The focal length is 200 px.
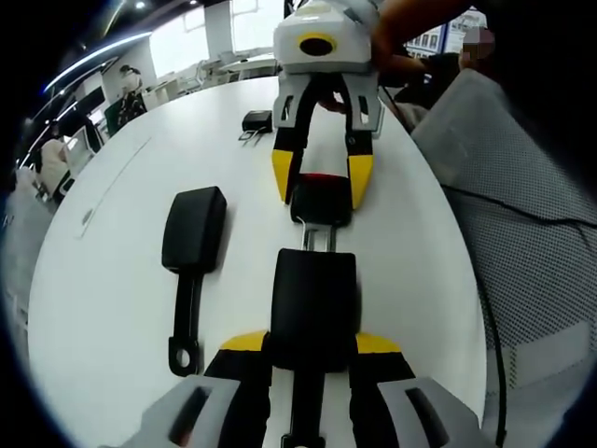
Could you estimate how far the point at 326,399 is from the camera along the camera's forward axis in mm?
97

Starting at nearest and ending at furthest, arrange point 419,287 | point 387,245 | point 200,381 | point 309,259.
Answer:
point 200,381
point 309,259
point 419,287
point 387,245

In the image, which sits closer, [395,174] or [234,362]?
[234,362]

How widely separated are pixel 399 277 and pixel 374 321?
4.2cm

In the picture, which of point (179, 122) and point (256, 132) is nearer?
point (256, 132)

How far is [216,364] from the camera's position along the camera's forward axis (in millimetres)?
67

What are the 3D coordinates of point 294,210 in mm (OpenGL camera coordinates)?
(-10, 24, -164)

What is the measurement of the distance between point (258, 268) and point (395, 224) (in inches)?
4.99

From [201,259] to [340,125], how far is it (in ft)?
0.910

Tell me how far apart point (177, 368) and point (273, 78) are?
0.771 meters

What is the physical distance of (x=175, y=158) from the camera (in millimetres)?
241

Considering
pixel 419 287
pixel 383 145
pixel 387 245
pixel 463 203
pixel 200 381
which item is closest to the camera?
pixel 200 381

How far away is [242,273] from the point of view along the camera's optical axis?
0.146 m

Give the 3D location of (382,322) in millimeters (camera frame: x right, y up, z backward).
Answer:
(55, -60, -125)

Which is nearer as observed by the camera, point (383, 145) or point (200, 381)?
point (200, 381)

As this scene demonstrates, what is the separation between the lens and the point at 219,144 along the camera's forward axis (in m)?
0.250

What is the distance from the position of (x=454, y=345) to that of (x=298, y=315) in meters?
0.134

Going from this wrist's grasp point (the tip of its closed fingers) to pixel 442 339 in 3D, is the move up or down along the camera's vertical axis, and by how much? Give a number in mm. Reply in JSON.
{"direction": "down", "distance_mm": 21}

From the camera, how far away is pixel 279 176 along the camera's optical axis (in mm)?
171

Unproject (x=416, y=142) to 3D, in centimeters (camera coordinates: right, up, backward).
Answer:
(18.9, 16.6, -27.3)

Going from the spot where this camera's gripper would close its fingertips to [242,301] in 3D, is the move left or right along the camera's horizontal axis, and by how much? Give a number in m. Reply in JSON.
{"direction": "left", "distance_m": 0.050}

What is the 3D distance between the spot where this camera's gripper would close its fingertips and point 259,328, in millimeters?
37

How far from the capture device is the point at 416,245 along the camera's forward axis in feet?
0.522

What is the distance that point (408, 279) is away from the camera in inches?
5.61

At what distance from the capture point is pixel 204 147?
0.819ft

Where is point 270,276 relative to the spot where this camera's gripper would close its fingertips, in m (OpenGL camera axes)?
(-0.030, 0.030, -0.029)

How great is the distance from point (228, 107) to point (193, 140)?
0.150 m
